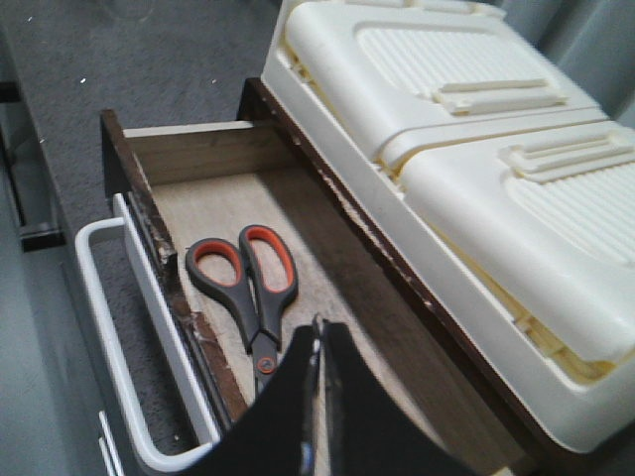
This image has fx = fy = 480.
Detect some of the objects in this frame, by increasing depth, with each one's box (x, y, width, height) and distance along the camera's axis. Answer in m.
- white plastic case: [262, 0, 373, 452], 0.251 m
- black and orange scissors: [186, 225, 112, 170], 0.326 m
- brown wooden drawer: [102, 111, 422, 363], 0.398 m

